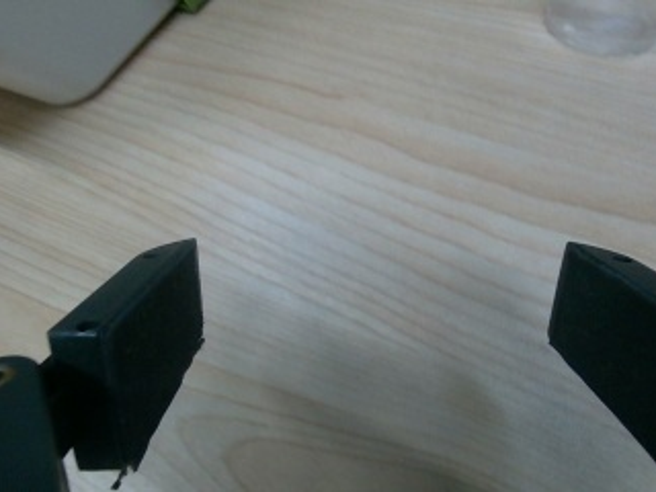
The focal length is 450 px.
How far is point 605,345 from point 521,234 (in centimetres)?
6.9

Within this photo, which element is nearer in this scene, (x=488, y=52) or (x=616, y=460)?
(x=616, y=460)

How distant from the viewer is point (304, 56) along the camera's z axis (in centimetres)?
19.2

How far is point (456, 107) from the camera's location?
0.172 m

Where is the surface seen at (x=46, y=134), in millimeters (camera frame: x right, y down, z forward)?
(-110, -44, 174)

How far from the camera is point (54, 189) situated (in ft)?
0.527

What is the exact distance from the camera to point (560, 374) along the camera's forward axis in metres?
0.121

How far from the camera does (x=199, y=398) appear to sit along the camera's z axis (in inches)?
4.80

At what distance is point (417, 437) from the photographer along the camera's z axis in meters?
0.114

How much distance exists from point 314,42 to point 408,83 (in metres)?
0.048

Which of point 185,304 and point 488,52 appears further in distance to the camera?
point 488,52

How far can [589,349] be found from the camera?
8.3cm

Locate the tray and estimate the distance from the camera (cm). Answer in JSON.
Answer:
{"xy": [21, 48], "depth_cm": 14.9}

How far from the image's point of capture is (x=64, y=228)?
5.97 inches

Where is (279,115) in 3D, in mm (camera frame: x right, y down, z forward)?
(-19, -51, 174)

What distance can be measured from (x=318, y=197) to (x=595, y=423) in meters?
0.104

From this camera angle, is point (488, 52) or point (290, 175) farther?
point (488, 52)

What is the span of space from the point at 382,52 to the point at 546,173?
87mm

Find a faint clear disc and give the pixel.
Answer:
(605,21)
